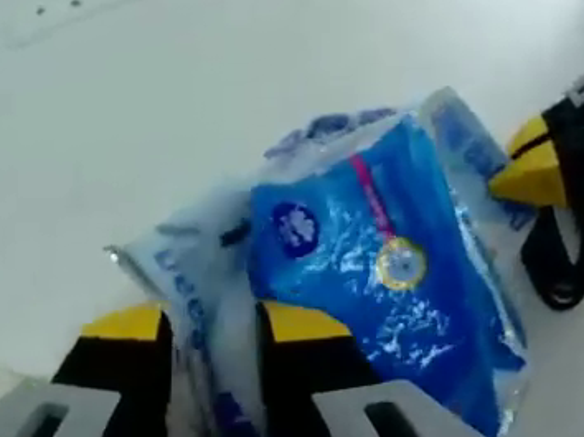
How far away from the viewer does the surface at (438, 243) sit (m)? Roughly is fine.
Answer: It's roughly 0.12 m from the lens.
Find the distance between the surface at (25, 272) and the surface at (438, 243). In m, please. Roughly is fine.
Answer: They're about 0.18 m apart.
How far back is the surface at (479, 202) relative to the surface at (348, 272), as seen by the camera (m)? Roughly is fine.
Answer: Depth difference is 0.05 m.
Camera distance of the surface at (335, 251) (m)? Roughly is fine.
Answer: I'd estimate 0.13 m.
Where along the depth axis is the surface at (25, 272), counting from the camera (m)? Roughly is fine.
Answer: It's about 0.13 m away.
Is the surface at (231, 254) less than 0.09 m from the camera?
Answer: Nope.
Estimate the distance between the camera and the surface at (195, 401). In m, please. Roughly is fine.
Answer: 0.12 m or so.
